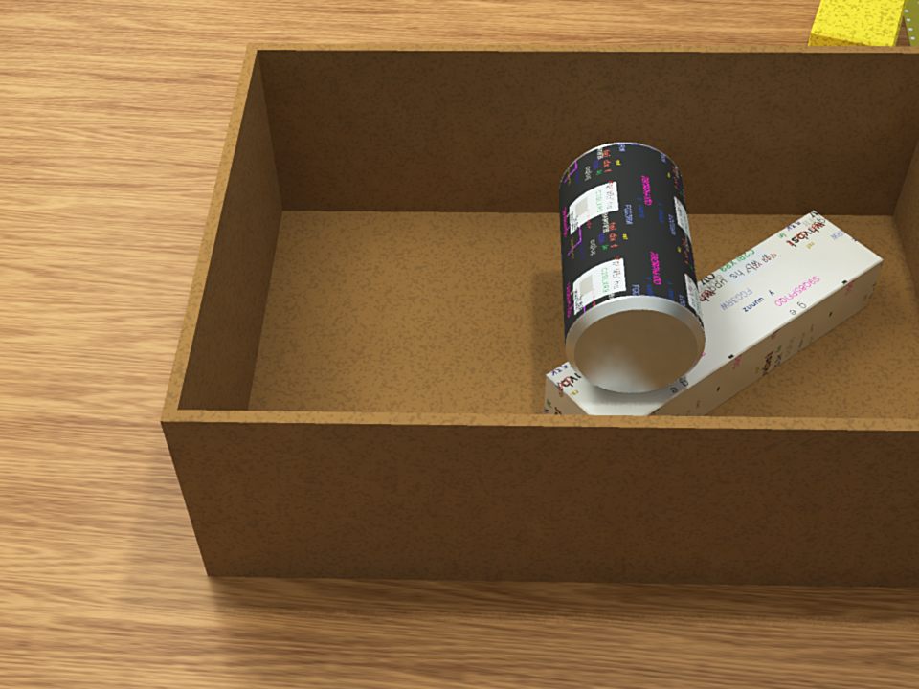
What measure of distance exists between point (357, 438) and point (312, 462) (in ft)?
0.087

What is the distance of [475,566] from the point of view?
590 millimetres

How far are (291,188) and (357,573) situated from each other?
0.261m

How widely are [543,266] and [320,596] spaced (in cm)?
24.4

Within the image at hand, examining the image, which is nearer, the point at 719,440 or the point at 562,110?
the point at 719,440

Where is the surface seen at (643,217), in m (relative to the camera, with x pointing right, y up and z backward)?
(0.089, 0.062, -0.614)

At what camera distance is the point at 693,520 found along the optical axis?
0.557 meters

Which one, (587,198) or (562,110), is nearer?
(587,198)

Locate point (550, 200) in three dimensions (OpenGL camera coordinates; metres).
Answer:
(0.055, 0.086, -0.758)

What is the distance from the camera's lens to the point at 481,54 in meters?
0.680

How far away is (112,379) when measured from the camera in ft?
2.251

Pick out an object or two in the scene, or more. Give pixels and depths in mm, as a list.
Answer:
- can [628,270]: 589 mm

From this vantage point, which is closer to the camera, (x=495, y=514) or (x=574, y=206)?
(x=495, y=514)

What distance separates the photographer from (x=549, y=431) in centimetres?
51.2

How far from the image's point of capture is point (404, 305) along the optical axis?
716 millimetres

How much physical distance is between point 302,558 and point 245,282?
0.502 ft

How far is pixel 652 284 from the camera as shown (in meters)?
0.582

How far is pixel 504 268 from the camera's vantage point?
2.409ft
